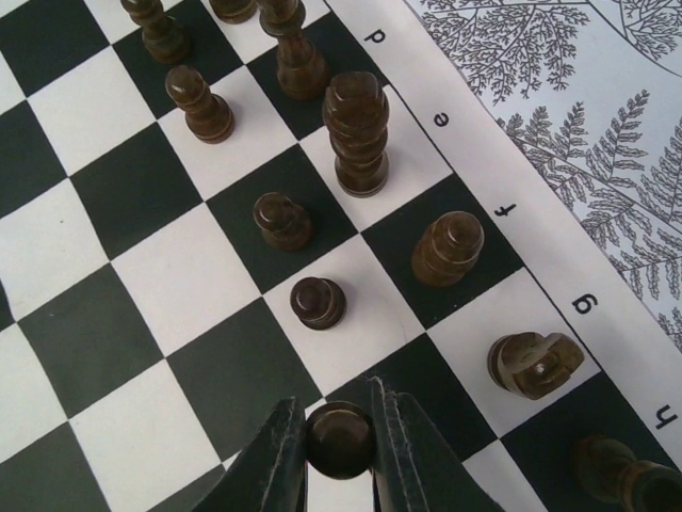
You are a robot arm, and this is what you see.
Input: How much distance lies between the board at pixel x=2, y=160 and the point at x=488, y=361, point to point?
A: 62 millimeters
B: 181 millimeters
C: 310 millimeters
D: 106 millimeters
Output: B
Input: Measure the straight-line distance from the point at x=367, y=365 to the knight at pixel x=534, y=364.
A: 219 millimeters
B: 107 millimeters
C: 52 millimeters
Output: C
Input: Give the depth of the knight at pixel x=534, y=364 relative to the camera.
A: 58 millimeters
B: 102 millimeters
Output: B
